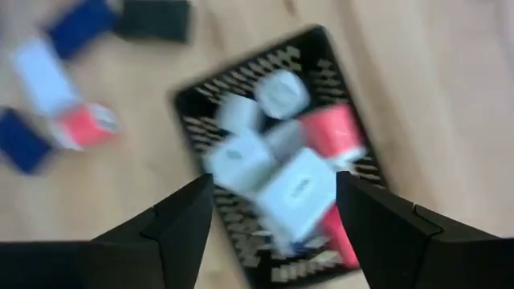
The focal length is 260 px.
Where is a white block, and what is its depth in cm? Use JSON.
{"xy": [295, 199], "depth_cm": 16.0}
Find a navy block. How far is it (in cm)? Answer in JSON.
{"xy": [26, 148], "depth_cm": 23.3}
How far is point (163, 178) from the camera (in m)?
0.235
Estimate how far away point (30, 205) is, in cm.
25.2
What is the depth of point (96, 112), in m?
0.220
